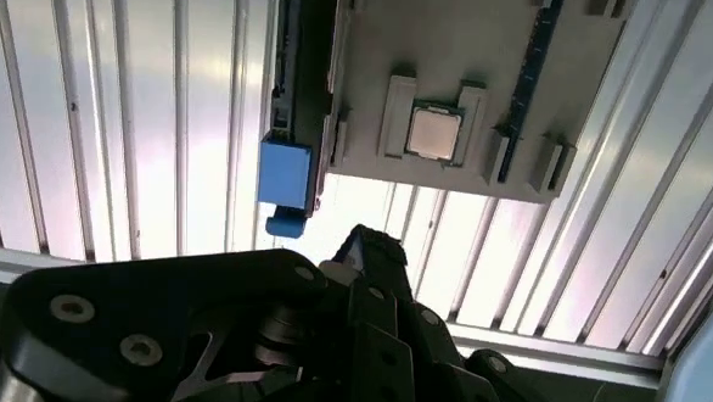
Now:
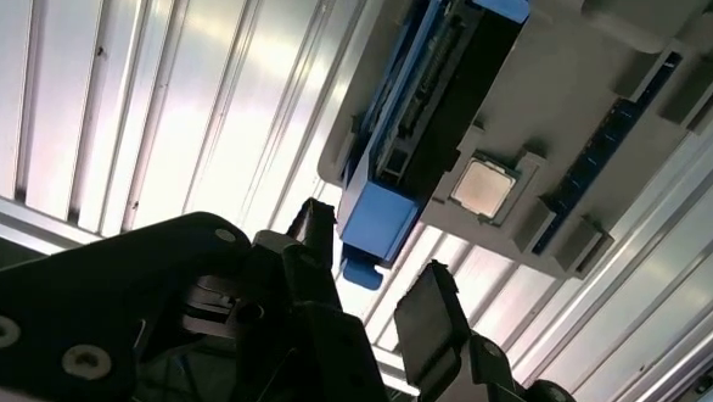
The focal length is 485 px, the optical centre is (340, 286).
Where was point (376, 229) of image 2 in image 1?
[286, 184]
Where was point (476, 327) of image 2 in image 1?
[476, 271]
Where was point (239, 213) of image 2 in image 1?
[225, 217]
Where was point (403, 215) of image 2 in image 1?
[302, 164]
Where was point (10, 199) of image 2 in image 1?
[37, 253]
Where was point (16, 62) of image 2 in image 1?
[11, 136]
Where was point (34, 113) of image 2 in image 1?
[36, 175]
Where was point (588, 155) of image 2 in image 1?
[525, 73]
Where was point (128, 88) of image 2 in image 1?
[102, 131]
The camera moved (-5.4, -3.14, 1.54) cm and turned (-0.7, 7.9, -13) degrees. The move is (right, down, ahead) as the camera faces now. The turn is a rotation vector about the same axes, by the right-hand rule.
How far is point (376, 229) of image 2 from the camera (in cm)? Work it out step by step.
Match in image 1: (286, 184)
Lens distortion: small
Corrected for the turn = (286, 184) rotated by (0.7, -7.9, 13) degrees = (243, 158)
Disparity in x = 243 - 376 = -133 px
Pixels from centre = 243 - 340 = -97 px
Depth = (focal length · move right - pixels from centre · move ahead) / disparity = (485 · (-5.4) - (-97) · 1.54) / (-133) = (-2619 - (-149.38)) / (-133) = -2469.62 / (-133) = 18.6 cm
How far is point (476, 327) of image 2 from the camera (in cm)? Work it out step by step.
Match in image 1: (476, 271)
Lens distortion: small
Corrected for the turn = (476, 271) rotated by (0.7, -7.9, 13) degrees = (407, 288)
Disparity in x = 407 - 476 = -69 px
Pixels from centre = 407 - 340 = 67 px
Depth = (focal length · move right - pixels from centre · move ahead) / disparity = (485 · (-5.4) - 67 · 1.54) / (-69) = (-2619 - 103.18) / (-69) = -2722.18 / (-69) = 39.5 cm
